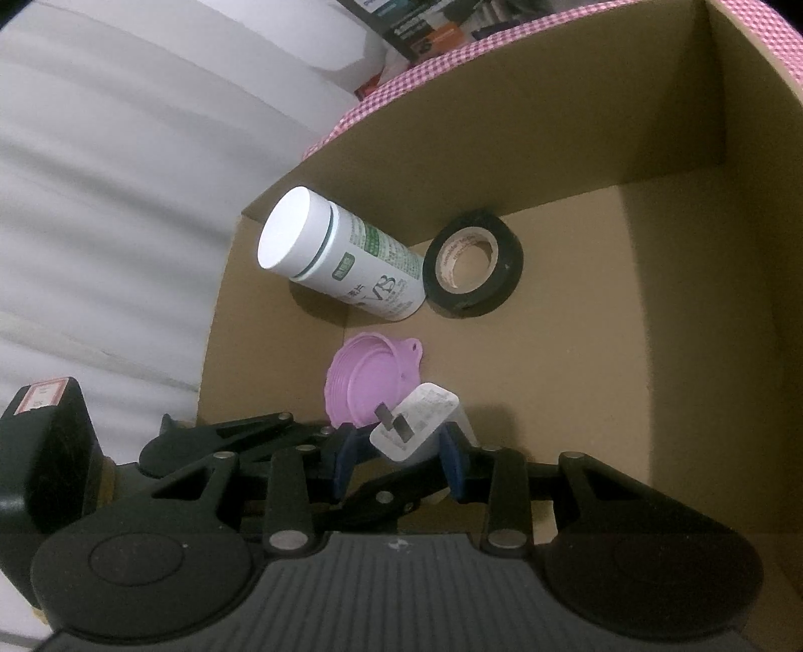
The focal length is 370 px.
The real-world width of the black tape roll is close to 6.6 cm.
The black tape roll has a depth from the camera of 22.6 cm.
